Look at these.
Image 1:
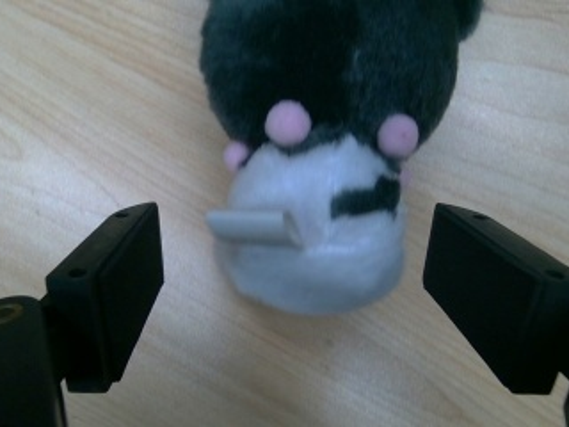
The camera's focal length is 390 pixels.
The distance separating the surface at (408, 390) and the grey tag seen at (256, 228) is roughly 10.4cm.
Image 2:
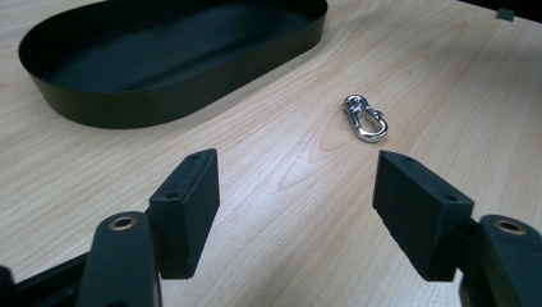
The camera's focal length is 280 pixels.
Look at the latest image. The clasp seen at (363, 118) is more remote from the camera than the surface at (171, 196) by 14.9cm.
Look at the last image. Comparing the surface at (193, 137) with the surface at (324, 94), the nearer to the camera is the surface at (193, 137).
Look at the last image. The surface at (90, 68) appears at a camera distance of 23.5cm.
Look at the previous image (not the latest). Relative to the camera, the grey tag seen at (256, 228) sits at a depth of 8.1cm.
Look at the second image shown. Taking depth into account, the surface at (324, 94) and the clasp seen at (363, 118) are 4.1cm apart.
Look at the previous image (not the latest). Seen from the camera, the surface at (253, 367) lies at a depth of 14.5cm.
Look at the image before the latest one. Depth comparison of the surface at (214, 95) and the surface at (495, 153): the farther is the surface at (495, 153).
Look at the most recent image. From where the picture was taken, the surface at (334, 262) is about 14.1cm away.
